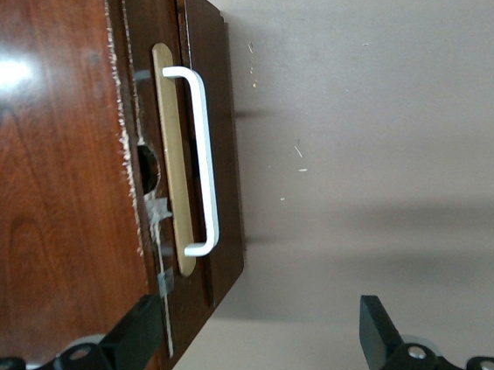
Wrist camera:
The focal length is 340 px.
**fingertips—the white handle distance?
[a] 1 inch [b] 6 inches [c] 12 inches [d] 3 inches**
[b] 6 inches

